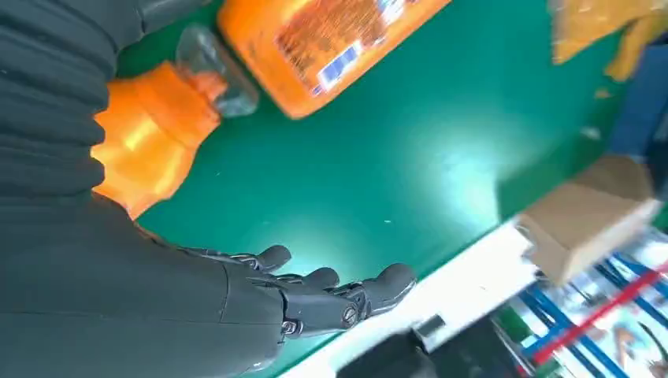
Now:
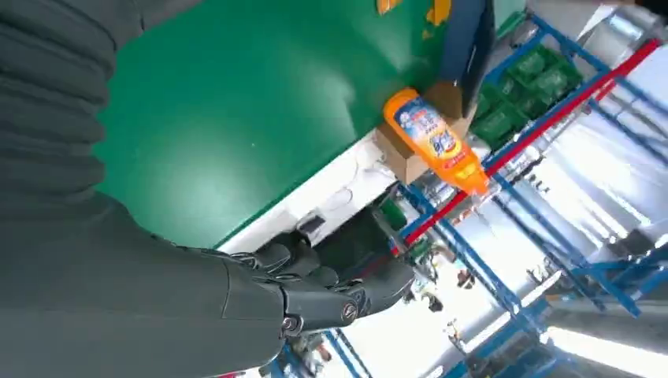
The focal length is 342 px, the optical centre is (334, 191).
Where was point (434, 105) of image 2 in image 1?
[602, 186]
